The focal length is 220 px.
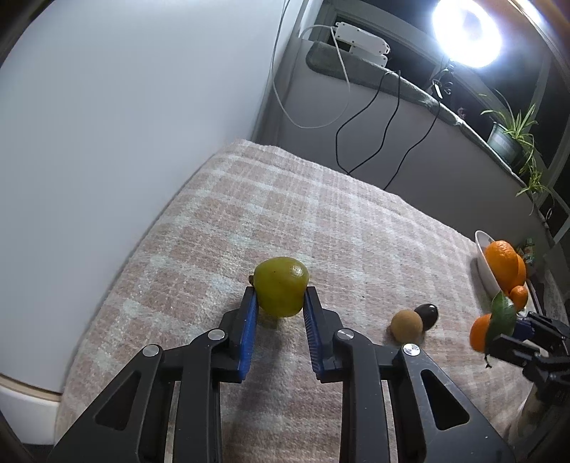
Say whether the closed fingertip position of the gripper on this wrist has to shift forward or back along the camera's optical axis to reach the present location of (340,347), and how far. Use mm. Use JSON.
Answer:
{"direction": "back", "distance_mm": 58}

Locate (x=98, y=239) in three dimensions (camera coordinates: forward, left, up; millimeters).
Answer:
(100, 112, -2)

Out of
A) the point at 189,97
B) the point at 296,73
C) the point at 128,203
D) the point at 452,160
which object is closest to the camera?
the point at 128,203

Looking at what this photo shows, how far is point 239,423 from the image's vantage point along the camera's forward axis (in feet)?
0.261

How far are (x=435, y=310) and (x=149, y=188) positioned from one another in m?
0.254

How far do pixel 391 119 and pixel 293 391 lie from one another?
1.823 ft

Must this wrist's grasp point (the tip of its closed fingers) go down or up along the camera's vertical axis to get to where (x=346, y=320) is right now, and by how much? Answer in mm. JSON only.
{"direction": "down", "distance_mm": 23}

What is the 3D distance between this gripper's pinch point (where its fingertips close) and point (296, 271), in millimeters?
22

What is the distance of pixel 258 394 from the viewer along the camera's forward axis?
0.308ft

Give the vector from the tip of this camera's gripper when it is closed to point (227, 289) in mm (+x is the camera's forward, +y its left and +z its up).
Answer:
(4, 34, 2)

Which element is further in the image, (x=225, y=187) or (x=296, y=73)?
(x=296, y=73)

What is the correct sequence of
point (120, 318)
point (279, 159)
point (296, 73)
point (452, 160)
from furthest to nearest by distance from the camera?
point (452, 160) → point (296, 73) → point (279, 159) → point (120, 318)

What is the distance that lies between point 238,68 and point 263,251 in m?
0.228

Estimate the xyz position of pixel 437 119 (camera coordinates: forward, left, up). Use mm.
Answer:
(395, -399, 300)

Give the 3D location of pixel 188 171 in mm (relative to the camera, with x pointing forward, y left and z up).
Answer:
(203, 94, 67)

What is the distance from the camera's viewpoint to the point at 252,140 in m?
0.459

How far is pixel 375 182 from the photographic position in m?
0.563

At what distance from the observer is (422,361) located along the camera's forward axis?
5.5 centimetres

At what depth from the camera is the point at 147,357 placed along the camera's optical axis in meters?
0.061

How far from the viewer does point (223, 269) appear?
143 millimetres

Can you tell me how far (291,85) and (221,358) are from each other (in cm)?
55.3

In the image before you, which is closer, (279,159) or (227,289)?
(227,289)

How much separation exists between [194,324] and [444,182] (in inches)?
27.70

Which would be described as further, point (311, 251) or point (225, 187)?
point (225, 187)

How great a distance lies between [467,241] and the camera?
29.9 cm

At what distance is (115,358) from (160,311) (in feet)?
0.140

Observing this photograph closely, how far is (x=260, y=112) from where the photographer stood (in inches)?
16.45
